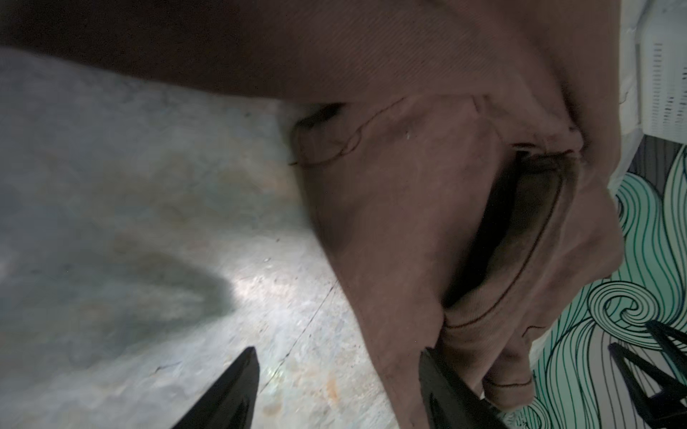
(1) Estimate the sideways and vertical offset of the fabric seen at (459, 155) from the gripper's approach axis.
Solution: Right: 7.2 cm, up: 5.6 cm.
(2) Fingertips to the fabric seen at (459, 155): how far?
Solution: 12.1 cm.
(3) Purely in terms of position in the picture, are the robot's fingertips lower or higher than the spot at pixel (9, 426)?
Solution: Higher.
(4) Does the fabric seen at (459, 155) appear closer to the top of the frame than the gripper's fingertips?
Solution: Yes.
